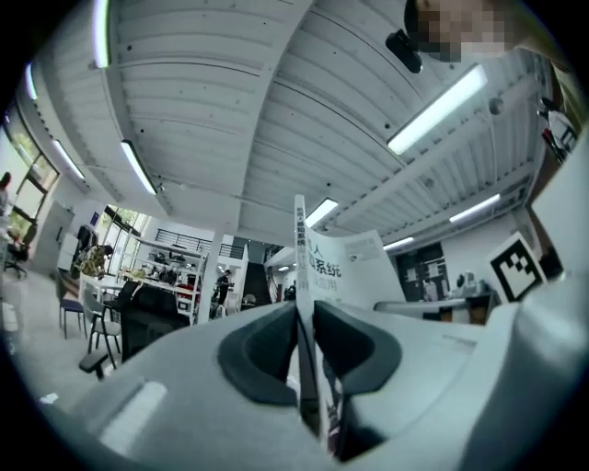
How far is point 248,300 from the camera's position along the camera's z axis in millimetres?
4737

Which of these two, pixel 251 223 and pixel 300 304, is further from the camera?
pixel 251 223

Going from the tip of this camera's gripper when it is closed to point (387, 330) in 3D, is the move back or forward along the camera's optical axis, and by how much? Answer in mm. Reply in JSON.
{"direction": "back", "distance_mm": 53}

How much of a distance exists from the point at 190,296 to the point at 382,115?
4.480m

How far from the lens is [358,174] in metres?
2.023

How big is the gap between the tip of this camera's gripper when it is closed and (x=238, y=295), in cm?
567.3

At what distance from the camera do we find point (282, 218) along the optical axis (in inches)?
133.38

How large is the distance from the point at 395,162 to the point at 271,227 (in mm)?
3255

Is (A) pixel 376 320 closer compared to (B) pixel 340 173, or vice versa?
(A) pixel 376 320

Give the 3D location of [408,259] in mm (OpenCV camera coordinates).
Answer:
(4270, 1055, 4732)

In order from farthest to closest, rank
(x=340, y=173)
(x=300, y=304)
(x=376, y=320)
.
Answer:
1. (x=340, y=173)
2. (x=300, y=304)
3. (x=376, y=320)

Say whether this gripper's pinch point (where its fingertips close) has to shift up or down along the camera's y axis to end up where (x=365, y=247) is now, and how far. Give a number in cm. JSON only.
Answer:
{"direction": "up", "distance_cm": 3.3}

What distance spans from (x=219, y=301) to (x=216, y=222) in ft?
7.697

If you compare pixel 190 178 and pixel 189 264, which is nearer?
pixel 190 178

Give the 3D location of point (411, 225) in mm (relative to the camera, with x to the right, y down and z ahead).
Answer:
(3185, -227, 3403)

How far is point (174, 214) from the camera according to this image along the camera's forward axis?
312.5 centimetres

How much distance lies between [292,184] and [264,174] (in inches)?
19.58

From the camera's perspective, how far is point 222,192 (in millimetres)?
2405

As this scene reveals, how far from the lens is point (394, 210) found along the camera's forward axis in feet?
9.302

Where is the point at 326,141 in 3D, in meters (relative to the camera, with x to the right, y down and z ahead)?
(0.310, -1.172, 1.553)

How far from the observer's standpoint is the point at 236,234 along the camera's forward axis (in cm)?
383.7

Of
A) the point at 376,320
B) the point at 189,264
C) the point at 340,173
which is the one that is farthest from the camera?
the point at 189,264

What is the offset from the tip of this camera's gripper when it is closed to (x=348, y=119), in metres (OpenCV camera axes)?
(0.514, -1.341, 1.142)

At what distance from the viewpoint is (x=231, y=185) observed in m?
2.308

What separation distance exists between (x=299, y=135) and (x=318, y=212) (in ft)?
3.936

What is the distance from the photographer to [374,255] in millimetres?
182

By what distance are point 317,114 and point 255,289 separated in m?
5.856
